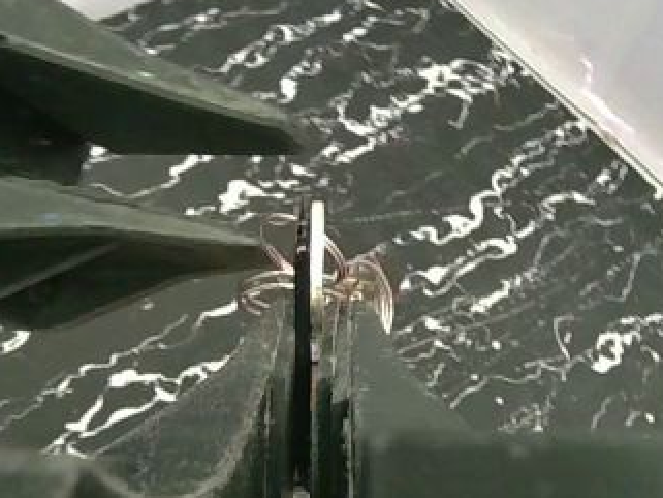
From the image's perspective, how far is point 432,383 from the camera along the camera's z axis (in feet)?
2.14

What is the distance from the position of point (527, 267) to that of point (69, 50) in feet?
1.92

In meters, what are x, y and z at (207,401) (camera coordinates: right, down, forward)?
(-0.014, 0.017, 0.094)

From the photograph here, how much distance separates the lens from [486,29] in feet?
2.90

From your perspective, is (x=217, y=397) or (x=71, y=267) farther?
(x=71, y=267)

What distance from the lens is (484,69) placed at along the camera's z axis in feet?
2.79

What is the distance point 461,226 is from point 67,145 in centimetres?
53.7

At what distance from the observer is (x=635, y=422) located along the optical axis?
2.138ft

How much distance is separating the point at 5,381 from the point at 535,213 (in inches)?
18.65

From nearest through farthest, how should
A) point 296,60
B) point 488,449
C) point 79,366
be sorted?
point 488,449 → point 79,366 → point 296,60

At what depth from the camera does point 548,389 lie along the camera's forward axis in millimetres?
659

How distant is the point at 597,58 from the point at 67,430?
60.3cm

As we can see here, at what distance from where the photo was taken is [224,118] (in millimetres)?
200

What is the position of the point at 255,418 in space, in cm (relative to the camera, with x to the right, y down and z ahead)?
(-0.8, 1.8, 8.8)

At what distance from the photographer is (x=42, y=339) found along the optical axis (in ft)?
2.08

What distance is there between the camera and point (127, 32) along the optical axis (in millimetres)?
818

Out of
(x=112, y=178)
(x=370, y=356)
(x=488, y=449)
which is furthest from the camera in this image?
(x=112, y=178)

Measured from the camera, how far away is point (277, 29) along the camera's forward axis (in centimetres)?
84.5

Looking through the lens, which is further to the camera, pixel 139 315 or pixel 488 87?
pixel 488 87

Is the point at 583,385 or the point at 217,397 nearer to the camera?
the point at 217,397

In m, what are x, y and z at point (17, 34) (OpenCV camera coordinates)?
(-0.072, -0.049, 0.187)

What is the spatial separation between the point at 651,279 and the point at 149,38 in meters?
0.54

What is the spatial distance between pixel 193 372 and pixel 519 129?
406 mm
